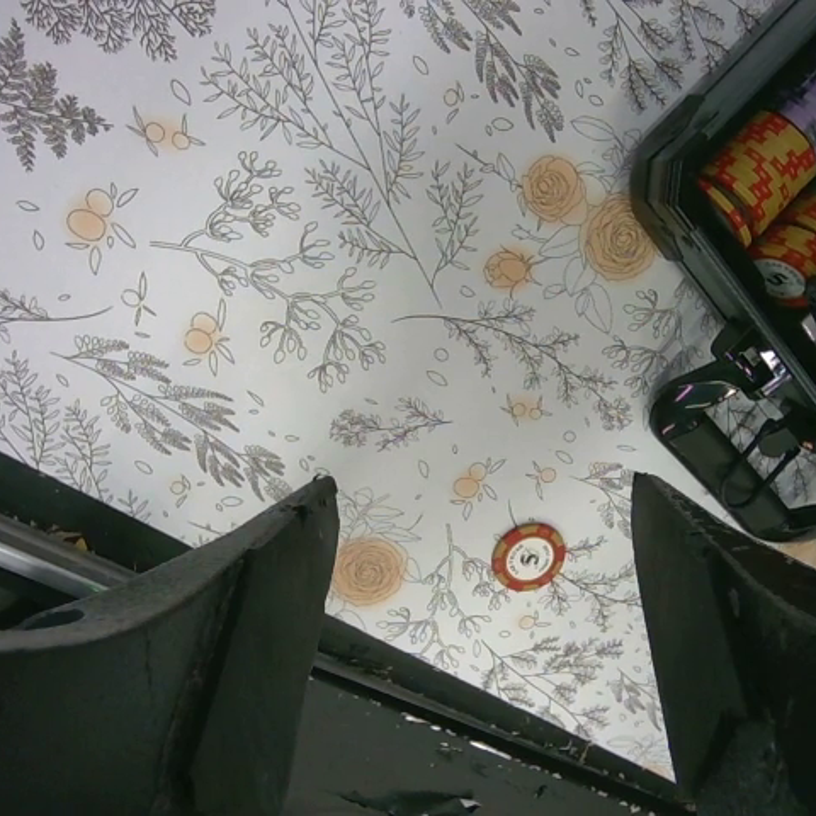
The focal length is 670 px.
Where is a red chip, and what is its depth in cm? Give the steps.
Pixel: (527, 556)
Endpoints: (492, 557), (563, 557)
Size in pixels = 563 − 492 = 71 px
Physical size ≈ 3.9 cm
Depth = focal length × physical size ÷ size in pixels = 670 × 3.9 ÷ 71 = 36.8 cm
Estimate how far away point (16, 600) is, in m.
0.28
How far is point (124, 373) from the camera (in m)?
0.27
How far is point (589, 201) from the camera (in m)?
0.29
